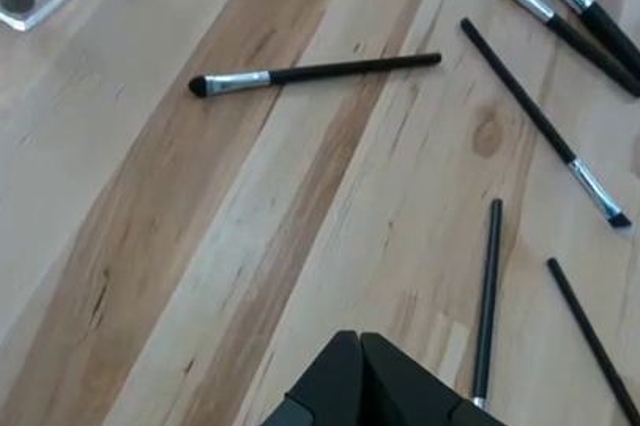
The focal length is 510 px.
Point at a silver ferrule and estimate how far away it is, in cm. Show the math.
Pixel: (610, 210)
Edges: (572, 163), (615, 215)
Apparent size = sqrt((615 - 572)**2 + (215 - 163)**2) = 67 px
Real size ~ 3.9 cm
Distance = focal length * real size / apparent size = 510 * 3.9 / 67 = 29.7 cm
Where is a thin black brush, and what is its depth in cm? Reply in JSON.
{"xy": [615, 382], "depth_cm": 26.7}
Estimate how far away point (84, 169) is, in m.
0.203
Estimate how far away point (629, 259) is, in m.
0.296
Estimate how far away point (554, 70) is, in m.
0.313
